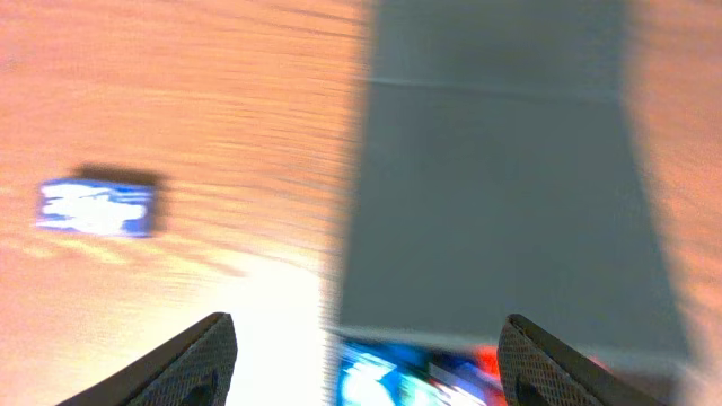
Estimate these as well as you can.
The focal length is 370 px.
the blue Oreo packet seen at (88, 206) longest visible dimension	7.9 cm
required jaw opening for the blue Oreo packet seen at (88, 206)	4.0 cm
